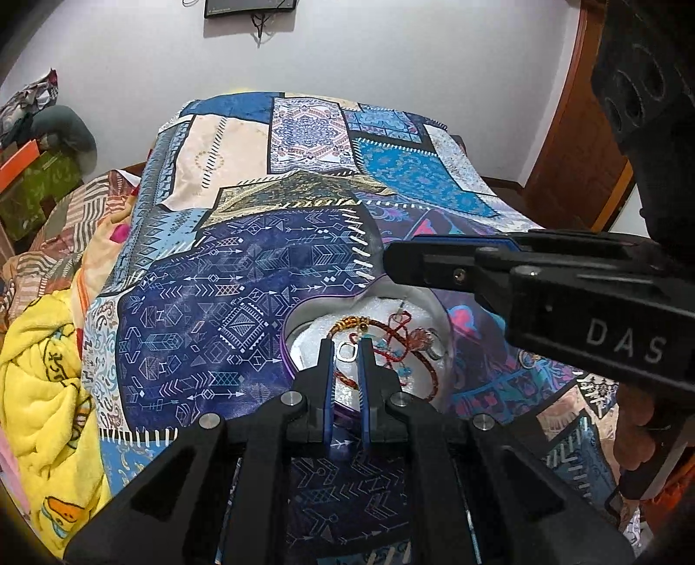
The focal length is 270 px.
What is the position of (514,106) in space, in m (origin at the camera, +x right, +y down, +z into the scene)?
(1.142, -1.198, 1.284)

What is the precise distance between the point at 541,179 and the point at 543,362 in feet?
6.881

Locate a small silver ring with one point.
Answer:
[348,351]

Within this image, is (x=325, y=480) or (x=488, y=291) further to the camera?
(x=325, y=480)

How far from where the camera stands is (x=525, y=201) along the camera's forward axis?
1789 millimetres

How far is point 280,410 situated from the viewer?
7.3 centimetres

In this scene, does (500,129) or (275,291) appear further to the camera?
(500,129)

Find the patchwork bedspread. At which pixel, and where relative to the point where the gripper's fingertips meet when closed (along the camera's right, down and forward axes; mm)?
(226,304), offset (-81, -19, 33)

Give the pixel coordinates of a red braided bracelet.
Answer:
(433, 374)

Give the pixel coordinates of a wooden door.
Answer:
(578, 144)

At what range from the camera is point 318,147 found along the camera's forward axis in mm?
481

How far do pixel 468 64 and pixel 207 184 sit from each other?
157.6 centimetres

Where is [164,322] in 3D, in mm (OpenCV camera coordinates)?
(-124, 28, 147)

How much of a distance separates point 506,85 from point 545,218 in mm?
1026

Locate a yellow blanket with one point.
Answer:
[39, 370]

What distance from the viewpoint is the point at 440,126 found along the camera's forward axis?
658mm

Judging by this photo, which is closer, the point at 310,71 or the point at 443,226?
the point at 443,226

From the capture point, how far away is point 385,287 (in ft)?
0.559

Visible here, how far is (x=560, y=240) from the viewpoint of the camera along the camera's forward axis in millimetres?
98

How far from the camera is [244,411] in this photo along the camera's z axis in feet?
0.414

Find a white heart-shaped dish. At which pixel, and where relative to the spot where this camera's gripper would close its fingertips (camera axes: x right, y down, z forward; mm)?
[304,324], offset (-24, -10, 16)

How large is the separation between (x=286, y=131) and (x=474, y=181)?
45.4 cm

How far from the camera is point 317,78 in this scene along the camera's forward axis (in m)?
1.011
